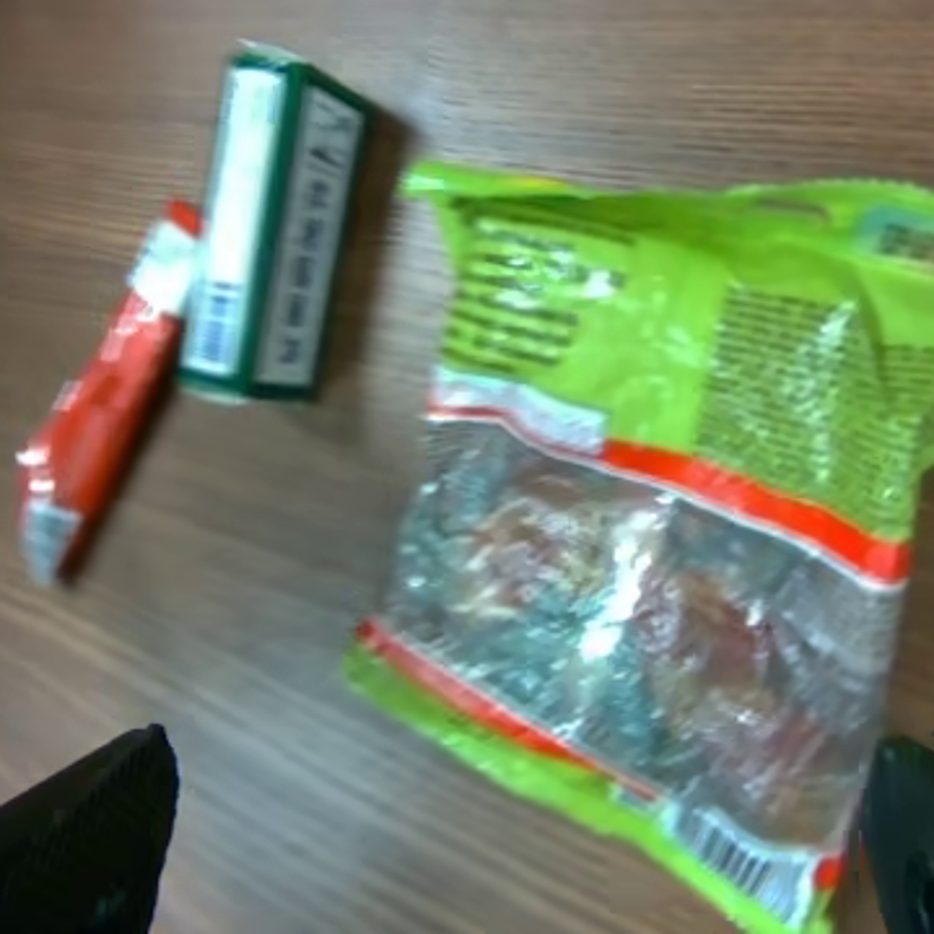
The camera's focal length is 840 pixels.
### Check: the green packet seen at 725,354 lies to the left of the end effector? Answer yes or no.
no

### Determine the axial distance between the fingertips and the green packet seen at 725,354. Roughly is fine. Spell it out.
nine centimetres

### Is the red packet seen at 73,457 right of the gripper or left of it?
left

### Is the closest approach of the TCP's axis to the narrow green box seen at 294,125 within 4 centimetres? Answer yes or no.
no

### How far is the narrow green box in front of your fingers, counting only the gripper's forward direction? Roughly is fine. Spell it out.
seventeen centimetres

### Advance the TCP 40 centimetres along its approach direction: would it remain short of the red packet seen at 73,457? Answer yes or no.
no

